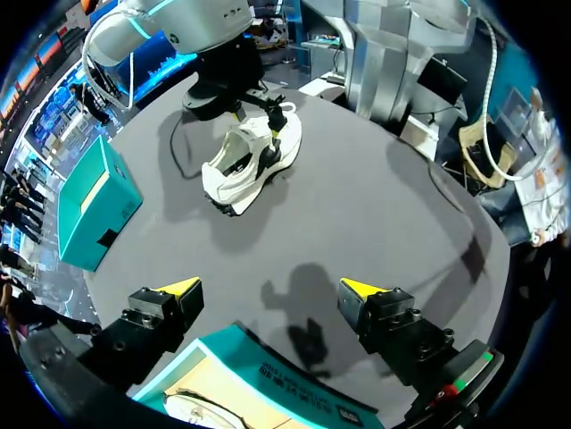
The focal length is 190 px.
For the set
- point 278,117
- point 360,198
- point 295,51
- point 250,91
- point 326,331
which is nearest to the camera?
point 250,91

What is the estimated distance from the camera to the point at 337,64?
0.931 metres

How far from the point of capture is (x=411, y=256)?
0.309 m

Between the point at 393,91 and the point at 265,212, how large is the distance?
0.754m

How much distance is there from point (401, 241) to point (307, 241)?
0.199m

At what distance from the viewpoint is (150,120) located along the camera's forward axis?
0.612 m

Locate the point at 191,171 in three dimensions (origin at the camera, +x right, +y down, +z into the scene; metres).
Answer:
(-0.228, -0.109, 0.449)

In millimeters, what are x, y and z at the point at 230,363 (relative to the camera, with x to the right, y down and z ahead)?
(-55, 174, 162)

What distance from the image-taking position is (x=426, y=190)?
363 millimetres

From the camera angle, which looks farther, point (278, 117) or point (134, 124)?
point (134, 124)

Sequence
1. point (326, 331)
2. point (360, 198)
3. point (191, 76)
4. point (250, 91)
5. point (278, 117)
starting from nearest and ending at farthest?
1. point (250, 91)
2. point (278, 117)
3. point (326, 331)
4. point (360, 198)
5. point (191, 76)

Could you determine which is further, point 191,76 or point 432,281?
point 191,76

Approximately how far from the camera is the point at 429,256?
301 millimetres

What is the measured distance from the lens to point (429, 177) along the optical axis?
0.376 m

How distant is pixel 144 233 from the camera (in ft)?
1.267

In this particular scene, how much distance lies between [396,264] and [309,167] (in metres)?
0.283

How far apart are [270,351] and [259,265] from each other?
0.540ft

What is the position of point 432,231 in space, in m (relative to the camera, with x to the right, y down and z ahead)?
(0.349, 0.041, 0.322)

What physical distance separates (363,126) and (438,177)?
0.861 ft

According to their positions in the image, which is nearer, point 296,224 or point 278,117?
point 278,117

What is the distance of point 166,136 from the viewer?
534mm

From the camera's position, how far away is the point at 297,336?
277 millimetres

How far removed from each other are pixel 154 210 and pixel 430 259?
66.2cm
